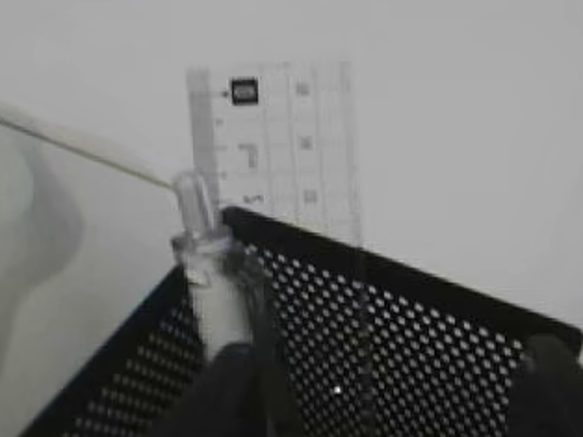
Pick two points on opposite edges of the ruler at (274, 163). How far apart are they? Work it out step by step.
True size ≈ 2.8 cm
Opposite edges: (268, 66), (278, 218)
Size in the image = sqrt((278 - 268)^2 + (218 - 66)^2) = 152 px
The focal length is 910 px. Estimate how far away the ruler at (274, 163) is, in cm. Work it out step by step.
Depth = focal length * true size / size in the image = 910 * 2.8 / 152 = 16.8 cm
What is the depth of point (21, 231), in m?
0.32
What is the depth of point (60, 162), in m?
0.35
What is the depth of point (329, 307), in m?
0.17
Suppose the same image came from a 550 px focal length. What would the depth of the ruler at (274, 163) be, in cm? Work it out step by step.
Depth = focal length * true size / size in the image = 550 * 2.8 / 152 = 10.1 cm
